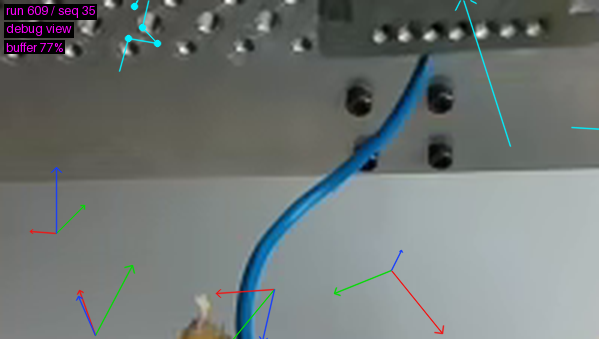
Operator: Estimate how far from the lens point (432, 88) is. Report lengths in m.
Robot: 0.331 m.
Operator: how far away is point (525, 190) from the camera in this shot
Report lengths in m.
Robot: 0.694 m.
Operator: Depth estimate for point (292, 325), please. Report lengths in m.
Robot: 0.653 m.
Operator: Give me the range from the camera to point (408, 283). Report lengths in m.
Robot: 0.661 m.
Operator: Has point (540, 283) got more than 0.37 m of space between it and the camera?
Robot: Yes.
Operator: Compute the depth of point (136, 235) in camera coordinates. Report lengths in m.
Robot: 0.596 m.
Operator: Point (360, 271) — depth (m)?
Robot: 0.667 m.
